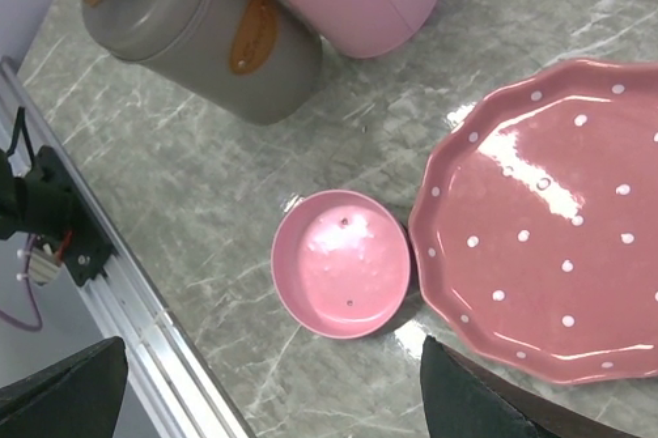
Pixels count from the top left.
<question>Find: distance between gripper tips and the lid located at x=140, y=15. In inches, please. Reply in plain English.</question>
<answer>Around 10.8 inches, I'd say.</answer>
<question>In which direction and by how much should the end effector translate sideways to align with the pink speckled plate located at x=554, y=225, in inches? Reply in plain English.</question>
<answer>Approximately 6.8 inches right.</answer>
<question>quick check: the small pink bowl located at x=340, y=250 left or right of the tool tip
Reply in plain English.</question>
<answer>Right!</answer>
